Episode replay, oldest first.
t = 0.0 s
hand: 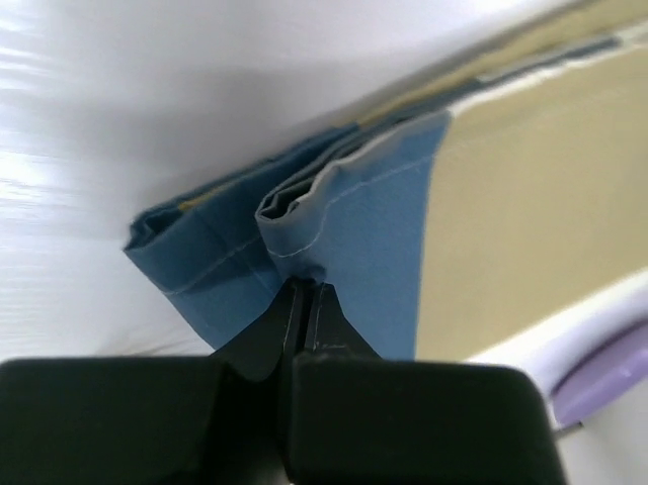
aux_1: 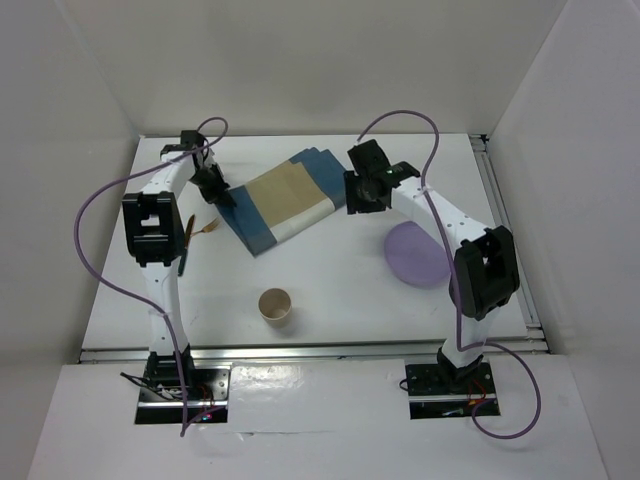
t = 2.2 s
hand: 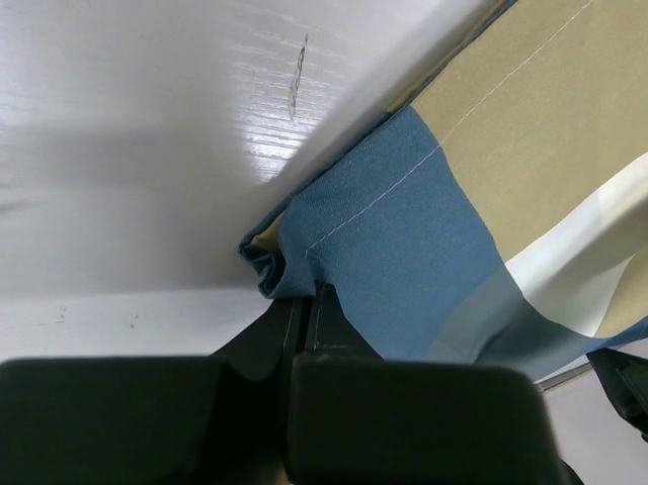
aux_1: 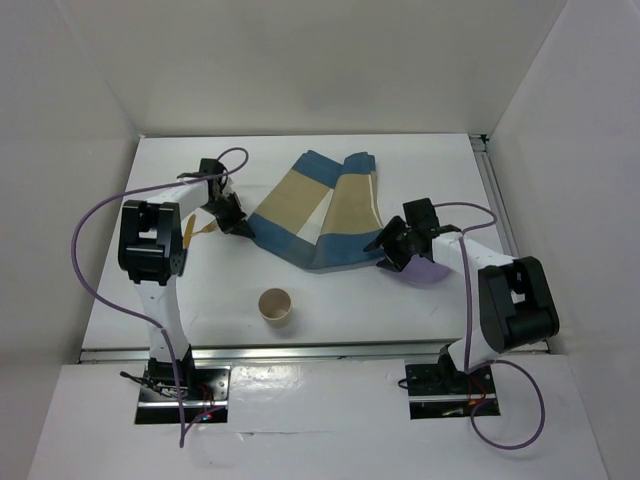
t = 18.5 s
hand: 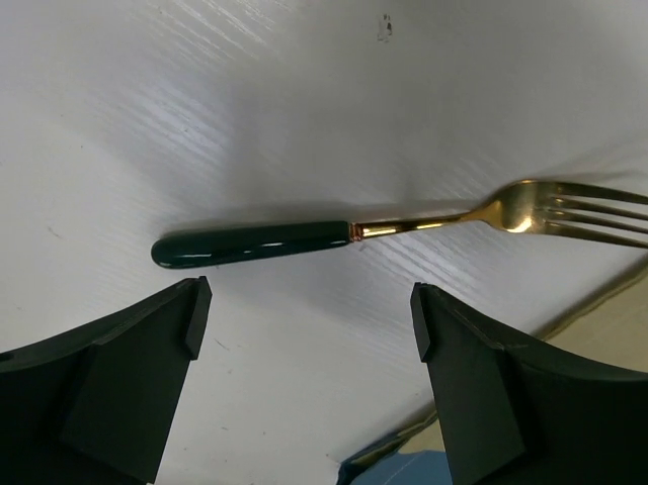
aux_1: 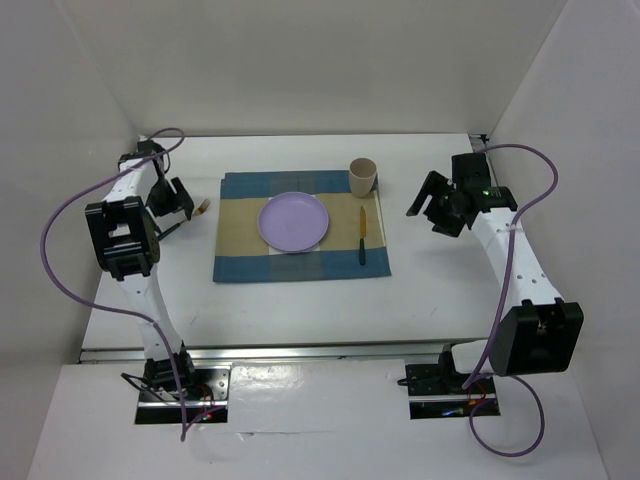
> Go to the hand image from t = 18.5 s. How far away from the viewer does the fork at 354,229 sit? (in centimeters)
The fork at 354,229 sits about 15.8 centimetres away.
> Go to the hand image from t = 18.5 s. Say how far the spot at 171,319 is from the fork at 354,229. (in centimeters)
About 7.5 centimetres, straight-line.
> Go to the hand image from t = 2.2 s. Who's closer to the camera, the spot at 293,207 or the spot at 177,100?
The spot at 177,100, it seems.
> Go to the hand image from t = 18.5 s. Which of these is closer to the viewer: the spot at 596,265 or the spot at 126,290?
That's the spot at 596,265.
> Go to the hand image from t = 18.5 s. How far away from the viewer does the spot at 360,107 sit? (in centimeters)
The camera is 13.0 centimetres from the spot at 360,107.
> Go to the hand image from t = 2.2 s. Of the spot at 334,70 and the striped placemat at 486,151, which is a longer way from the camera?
Farther: the striped placemat at 486,151
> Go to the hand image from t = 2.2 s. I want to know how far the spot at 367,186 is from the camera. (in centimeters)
12.4 centimetres or so.
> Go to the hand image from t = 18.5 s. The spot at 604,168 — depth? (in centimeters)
It's roughly 13.8 centimetres from the lens.
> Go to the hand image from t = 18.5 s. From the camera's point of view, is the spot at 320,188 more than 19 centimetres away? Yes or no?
No
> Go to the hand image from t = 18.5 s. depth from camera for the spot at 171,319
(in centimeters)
The camera is 12.3 centimetres from the spot at 171,319.
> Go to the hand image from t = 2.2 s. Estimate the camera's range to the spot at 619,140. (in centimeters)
Estimated at 16.5 centimetres.
